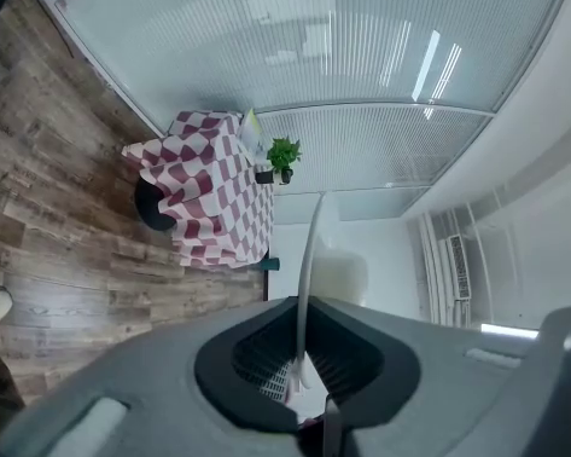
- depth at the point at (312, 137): 43.1 inches
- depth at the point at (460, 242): 69.0 inches
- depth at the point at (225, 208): 26.0 inches
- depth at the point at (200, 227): 25.9 inches
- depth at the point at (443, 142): 38.9 inches
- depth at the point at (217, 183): 24.3 inches
